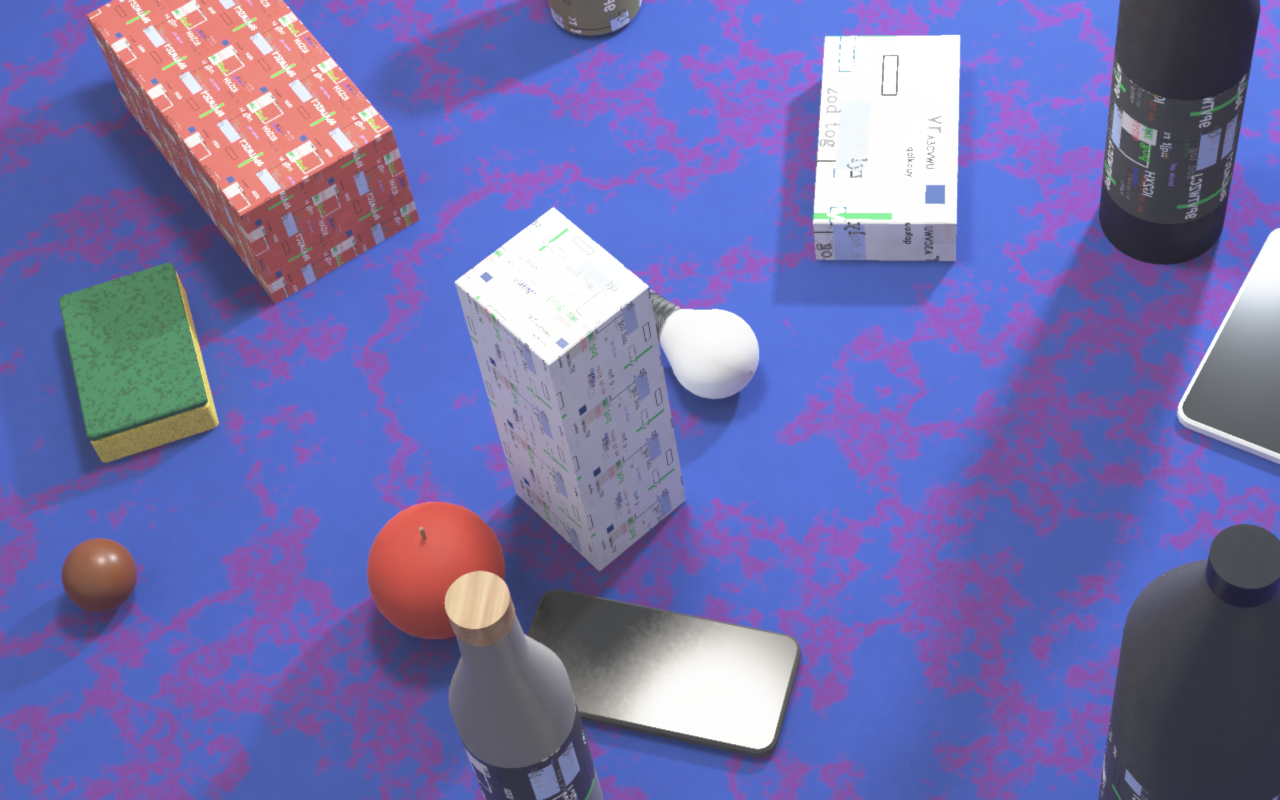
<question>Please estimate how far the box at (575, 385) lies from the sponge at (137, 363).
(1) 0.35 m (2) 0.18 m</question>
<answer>(1)</answer>
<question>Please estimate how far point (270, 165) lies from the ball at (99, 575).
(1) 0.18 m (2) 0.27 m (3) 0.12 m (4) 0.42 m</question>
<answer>(2)</answer>
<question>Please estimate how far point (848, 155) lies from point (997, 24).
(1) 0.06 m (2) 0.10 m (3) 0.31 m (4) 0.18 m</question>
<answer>(4)</answer>
